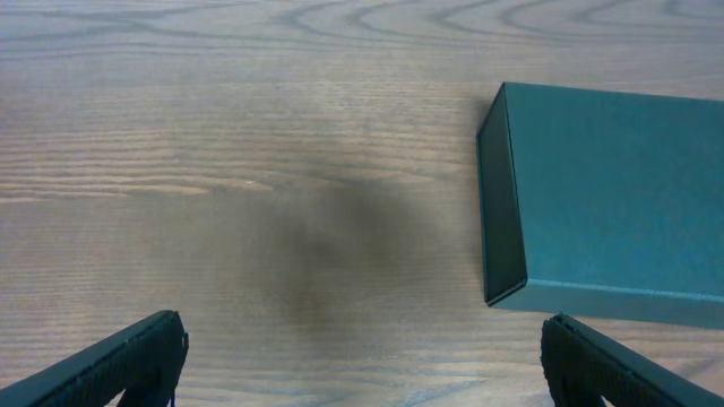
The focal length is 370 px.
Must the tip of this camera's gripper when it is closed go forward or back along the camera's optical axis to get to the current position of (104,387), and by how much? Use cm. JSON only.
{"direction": "back", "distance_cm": 2.8}

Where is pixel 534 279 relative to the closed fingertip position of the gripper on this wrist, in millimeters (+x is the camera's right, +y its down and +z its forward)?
(111, 16, 143)

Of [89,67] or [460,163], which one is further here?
[89,67]

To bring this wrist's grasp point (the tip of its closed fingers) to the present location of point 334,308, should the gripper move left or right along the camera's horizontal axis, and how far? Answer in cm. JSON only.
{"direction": "left", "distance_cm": 2.5}

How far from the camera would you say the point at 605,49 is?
0.461m

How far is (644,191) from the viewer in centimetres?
27.0

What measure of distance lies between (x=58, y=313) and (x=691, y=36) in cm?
76.7

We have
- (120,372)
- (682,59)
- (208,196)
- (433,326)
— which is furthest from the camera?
(682,59)

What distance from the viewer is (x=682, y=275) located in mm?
242

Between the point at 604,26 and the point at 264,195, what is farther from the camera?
the point at 604,26

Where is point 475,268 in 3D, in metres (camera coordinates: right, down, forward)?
(0.099, 0.057, 0.327)

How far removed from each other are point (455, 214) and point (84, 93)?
424 millimetres

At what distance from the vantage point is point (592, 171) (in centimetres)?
27.7

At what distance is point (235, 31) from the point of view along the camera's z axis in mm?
456

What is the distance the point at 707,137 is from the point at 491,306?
22.3cm

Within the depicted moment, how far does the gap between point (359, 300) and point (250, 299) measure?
9.1 centimetres

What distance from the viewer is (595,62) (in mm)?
450

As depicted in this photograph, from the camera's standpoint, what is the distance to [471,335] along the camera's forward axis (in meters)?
0.301

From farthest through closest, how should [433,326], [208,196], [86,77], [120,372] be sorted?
1. [86,77]
2. [208,196]
3. [433,326]
4. [120,372]

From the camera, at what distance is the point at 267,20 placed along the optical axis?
467 mm

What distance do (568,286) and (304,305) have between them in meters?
0.199

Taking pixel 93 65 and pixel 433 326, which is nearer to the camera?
pixel 433 326

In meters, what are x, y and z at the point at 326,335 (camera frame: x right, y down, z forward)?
(-0.031, 0.106, 0.298)

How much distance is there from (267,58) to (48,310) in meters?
0.329

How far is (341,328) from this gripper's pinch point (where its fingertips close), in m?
0.218

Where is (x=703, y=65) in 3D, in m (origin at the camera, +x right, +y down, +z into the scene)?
(0.422, -0.174, 0.454)

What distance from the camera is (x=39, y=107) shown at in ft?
1.292
